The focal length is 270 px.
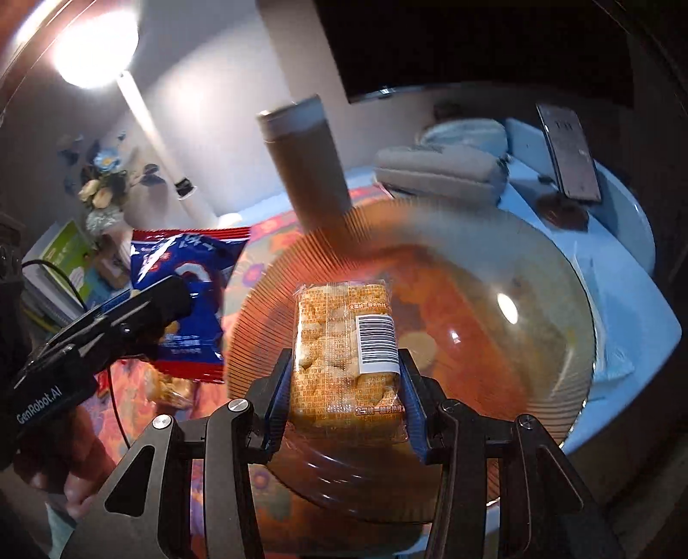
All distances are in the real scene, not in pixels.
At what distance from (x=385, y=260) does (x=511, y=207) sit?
0.23 meters

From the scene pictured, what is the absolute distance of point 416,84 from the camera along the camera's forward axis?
1.079 ft

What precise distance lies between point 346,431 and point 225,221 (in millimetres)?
524

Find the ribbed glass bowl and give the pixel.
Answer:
(558, 301)

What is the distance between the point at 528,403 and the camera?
14.5cm

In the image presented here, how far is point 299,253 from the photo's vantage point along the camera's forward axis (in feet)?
0.84

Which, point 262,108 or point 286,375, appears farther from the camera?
point 262,108

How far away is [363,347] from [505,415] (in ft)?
0.46

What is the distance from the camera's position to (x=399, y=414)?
87 mm

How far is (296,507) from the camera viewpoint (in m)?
0.15

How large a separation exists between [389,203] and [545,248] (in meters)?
0.17

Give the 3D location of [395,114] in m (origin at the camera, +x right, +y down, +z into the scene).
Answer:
(0.111, -0.356, 0.453)

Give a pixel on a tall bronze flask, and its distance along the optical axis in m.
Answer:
(305, 164), 0.240 m

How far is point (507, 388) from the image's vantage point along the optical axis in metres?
0.17

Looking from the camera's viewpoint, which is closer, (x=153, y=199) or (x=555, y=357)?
(x=555, y=357)

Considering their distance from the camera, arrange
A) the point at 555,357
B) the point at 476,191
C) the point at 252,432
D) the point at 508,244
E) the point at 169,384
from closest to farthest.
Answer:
the point at 252,432
the point at 555,357
the point at 508,244
the point at 169,384
the point at 476,191

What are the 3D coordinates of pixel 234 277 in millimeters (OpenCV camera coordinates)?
(-161, -14, 376)

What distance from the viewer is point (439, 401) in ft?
0.25

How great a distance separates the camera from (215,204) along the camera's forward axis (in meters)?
0.54
